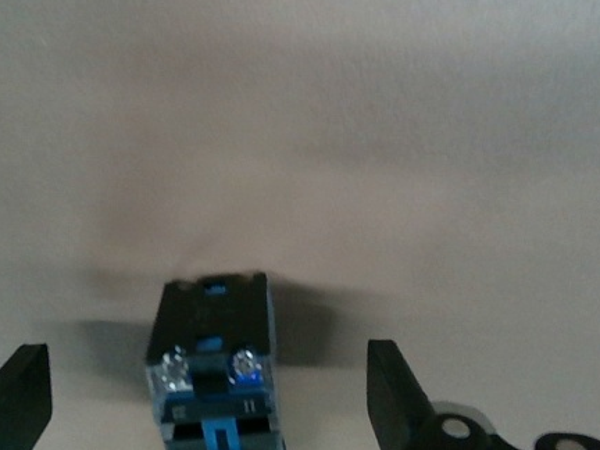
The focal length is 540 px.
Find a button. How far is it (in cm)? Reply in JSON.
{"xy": [214, 374], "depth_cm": 12.2}
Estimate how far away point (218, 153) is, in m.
0.139
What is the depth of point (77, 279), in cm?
15.1
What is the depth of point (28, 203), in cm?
14.2
